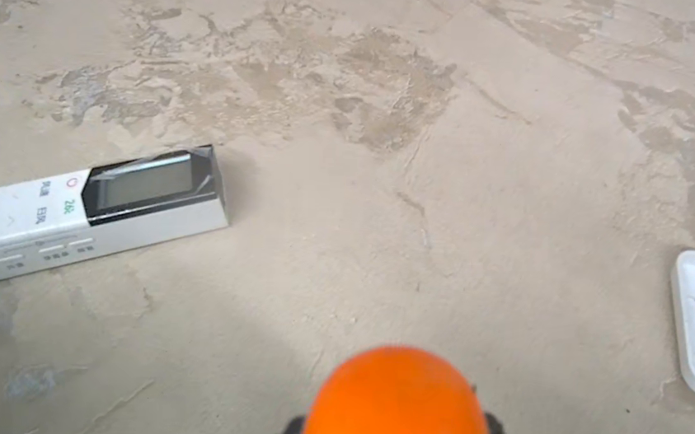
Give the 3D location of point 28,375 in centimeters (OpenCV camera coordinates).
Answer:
(-11.9, 5.4, 22.9)

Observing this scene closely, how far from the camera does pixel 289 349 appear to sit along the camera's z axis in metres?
0.227

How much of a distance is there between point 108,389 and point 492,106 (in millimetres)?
213

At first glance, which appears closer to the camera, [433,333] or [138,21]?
[433,333]

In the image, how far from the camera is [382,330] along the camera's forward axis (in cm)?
22.9

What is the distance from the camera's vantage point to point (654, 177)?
261 millimetres

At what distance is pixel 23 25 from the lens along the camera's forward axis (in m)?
0.351

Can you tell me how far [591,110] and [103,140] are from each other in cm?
25.6

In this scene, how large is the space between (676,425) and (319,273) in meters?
0.144

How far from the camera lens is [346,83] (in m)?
0.308

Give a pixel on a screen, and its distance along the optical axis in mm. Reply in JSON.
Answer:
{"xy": [147, 179], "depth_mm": 245}

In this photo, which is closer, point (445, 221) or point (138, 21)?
point (445, 221)

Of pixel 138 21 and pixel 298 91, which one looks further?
pixel 138 21

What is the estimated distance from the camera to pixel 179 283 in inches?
9.68

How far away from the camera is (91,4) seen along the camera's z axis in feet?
1.181

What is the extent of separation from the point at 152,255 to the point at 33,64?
158 mm

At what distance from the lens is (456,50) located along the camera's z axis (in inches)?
12.56

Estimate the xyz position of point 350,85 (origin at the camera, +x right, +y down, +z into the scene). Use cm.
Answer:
(0.3, -7.0, 30.6)
